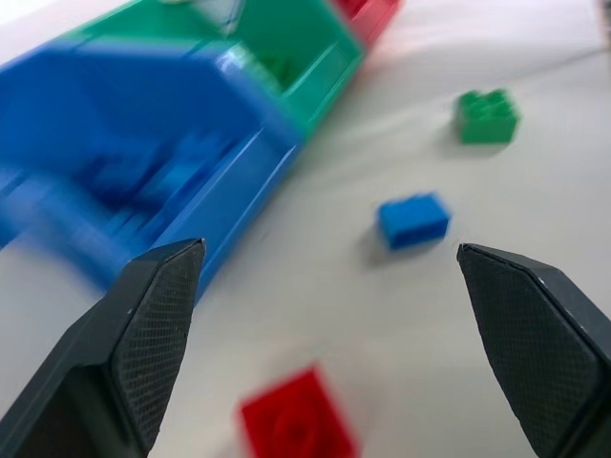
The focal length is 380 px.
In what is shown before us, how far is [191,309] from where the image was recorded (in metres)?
0.093

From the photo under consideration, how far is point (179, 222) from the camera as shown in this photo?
16.1 cm

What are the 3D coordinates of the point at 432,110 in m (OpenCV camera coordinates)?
(0.096, -0.090, 0.281)

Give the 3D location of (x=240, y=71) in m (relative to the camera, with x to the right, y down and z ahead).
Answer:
(-0.035, -0.085, 0.200)

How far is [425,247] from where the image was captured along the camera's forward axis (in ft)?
0.639

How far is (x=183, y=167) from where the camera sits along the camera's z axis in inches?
8.45

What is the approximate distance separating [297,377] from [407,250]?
95 millimetres

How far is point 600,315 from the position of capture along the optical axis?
2.53 inches

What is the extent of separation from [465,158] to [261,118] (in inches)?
5.18

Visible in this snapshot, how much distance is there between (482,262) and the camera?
91mm

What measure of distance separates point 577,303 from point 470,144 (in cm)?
20.4

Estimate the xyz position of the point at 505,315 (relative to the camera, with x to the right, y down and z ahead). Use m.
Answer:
(0.043, 0.018, 0.080)

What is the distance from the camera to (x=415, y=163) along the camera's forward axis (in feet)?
0.795

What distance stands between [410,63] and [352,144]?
12.9 centimetres

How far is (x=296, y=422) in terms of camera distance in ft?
0.403

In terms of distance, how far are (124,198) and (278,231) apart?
0.093 meters

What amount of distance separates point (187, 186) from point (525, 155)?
0.204 meters

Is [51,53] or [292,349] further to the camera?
[51,53]

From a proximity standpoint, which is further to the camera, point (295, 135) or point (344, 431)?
point (295, 135)

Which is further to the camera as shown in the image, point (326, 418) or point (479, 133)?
point (479, 133)

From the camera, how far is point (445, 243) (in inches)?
7.67

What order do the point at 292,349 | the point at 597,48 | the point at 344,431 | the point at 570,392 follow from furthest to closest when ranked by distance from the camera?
the point at 597,48, the point at 292,349, the point at 344,431, the point at 570,392

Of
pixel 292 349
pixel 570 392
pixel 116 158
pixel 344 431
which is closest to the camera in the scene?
pixel 570 392
